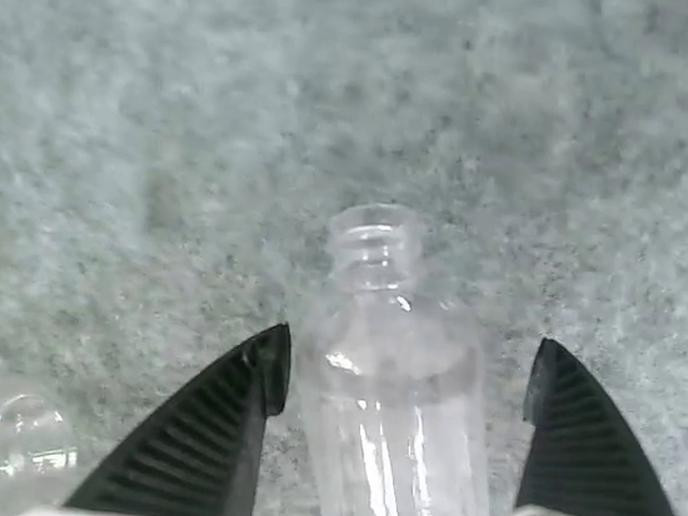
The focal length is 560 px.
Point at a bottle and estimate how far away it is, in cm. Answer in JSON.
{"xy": [388, 355], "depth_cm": 13.7}
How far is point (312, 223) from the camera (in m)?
0.136
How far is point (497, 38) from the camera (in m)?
0.119
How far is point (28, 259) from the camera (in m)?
0.140
